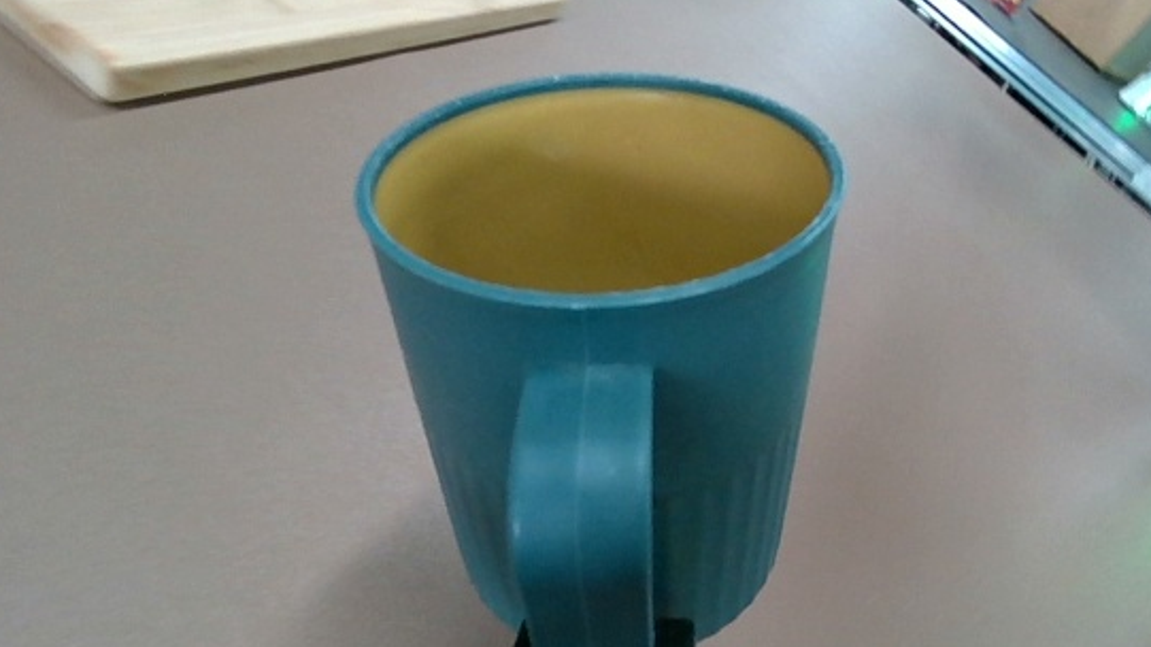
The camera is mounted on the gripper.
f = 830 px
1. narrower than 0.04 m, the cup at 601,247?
No
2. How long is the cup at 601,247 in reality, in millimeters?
Approximately 107 mm.
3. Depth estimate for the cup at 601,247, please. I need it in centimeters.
Close to 16.9 cm.
